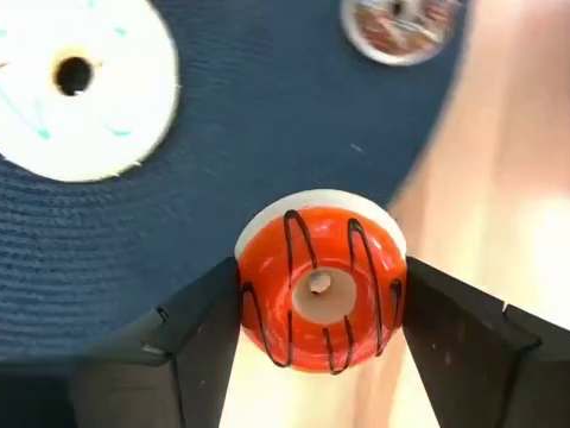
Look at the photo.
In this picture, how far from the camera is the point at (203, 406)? The camera is 2.8 inches from the point at (203, 406).
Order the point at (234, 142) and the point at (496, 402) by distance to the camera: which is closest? The point at (496, 402).
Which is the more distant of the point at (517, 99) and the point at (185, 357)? The point at (517, 99) is further away.
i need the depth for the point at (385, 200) 7.5 inches from the camera.
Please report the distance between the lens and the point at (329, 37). Close to 7.2 inches.
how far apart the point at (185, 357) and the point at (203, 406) Roughly 0.6 inches.
